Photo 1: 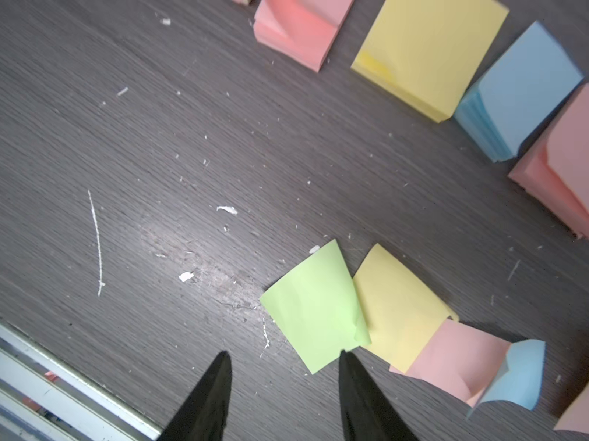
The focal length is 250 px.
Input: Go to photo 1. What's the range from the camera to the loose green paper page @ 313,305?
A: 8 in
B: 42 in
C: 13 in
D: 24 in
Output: A: 8 in
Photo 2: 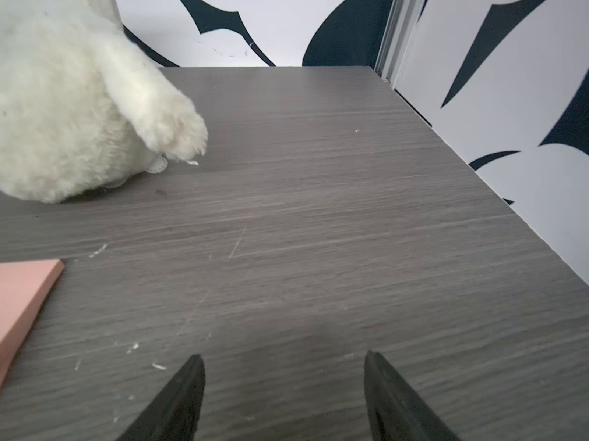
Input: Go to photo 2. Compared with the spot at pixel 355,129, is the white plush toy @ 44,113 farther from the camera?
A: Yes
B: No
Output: B: No
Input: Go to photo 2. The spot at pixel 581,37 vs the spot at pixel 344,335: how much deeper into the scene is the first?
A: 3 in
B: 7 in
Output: A: 3 in
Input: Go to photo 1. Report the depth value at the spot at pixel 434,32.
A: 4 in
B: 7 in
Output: B: 7 in
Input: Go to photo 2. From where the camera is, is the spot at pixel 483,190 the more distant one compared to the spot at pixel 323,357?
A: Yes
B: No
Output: A: Yes
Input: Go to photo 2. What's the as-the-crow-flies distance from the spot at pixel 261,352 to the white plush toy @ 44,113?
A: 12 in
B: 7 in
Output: B: 7 in
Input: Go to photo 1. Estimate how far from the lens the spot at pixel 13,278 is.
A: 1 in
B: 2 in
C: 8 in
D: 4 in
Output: C: 8 in
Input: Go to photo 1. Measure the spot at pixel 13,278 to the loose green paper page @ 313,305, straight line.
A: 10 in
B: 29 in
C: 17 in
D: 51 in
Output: A: 10 in
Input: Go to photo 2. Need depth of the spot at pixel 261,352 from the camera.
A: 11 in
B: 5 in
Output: B: 5 in
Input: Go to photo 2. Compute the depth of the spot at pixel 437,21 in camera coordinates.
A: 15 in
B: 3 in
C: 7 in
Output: A: 15 in
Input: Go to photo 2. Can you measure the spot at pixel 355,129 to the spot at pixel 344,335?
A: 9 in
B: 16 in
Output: A: 9 in
